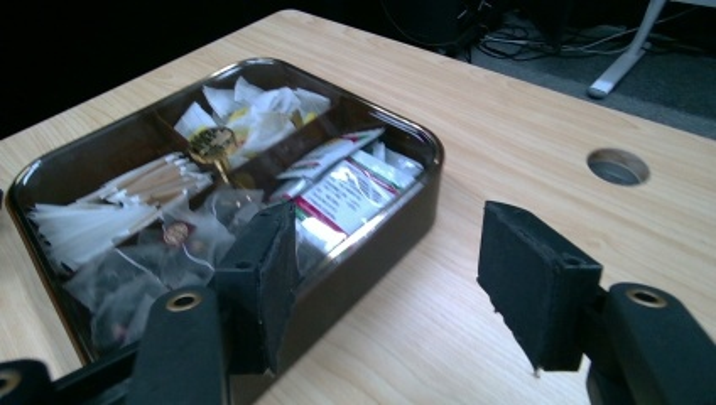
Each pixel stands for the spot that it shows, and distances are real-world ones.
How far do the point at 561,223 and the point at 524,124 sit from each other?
0.131 m

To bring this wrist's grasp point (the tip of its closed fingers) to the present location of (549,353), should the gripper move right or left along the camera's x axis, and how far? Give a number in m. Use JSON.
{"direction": "right", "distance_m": 0.030}

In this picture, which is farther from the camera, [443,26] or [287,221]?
[443,26]

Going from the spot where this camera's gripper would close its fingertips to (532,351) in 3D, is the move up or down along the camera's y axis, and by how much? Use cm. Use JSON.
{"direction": "down", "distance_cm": 2.5}

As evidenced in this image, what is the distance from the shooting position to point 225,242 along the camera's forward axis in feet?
0.761

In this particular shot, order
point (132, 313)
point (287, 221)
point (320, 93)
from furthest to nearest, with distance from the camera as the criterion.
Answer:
1. point (320, 93)
2. point (132, 313)
3. point (287, 221)

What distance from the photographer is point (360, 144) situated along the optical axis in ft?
0.932

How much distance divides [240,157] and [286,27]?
14.61 inches

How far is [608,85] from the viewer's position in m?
1.466

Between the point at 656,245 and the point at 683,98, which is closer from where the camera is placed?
the point at 656,245

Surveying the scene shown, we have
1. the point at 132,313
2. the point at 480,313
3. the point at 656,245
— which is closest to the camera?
the point at 132,313

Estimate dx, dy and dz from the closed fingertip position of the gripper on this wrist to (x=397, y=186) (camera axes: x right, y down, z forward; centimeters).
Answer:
(1.9, -1.8, 14.4)

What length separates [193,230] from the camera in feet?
0.777

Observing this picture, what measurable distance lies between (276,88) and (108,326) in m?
0.266

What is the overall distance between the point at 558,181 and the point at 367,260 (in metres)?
0.199

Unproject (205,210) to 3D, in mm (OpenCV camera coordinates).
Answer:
(-105, 5, 253)

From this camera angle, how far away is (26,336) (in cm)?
25.9

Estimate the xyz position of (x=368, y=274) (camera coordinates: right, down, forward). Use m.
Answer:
(0.008, 0.048, 0.247)

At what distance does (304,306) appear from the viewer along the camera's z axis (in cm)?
20.4

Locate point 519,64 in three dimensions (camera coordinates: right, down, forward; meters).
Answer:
(0.750, -0.637, 1.693)

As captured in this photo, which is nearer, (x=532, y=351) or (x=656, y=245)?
(x=532, y=351)

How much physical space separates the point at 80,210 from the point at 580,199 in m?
0.390

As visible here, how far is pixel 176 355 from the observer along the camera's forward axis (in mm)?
53

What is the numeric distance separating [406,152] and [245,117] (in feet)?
0.471

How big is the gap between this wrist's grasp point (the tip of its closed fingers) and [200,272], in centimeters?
15.0

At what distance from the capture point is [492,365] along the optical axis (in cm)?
22.5

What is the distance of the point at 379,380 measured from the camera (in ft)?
0.734
